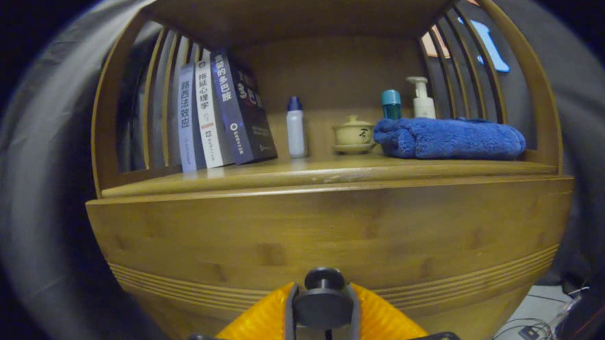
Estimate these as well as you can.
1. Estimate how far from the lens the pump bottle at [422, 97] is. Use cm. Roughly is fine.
It's about 40 cm away.
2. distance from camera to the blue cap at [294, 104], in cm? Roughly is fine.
Roughly 43 cm.
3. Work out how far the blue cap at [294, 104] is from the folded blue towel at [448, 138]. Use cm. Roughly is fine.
approx 30 cm
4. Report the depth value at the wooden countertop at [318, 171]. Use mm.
Roughly 163 mm from the viewpoint.
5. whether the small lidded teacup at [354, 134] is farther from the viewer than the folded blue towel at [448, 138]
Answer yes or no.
yes
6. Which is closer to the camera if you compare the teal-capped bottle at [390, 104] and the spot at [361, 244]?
The spot at [361, 244] is nearer.
